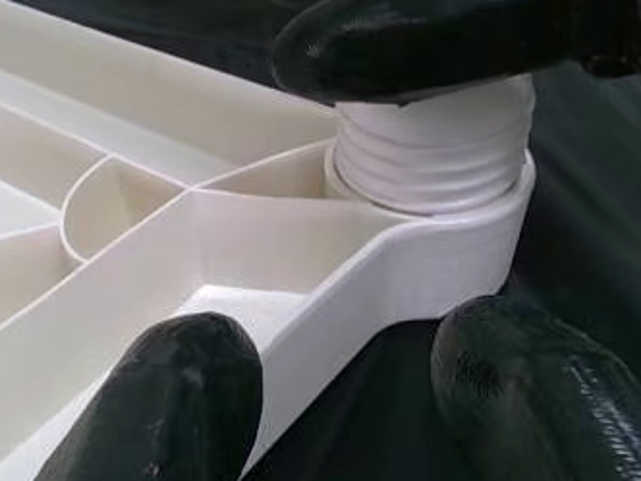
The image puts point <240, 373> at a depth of 89 mm.
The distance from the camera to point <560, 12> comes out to 150 mm.
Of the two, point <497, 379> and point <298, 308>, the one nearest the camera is point <497, 379>.
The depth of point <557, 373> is 73 mm.
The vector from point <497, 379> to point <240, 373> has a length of 29 mm.
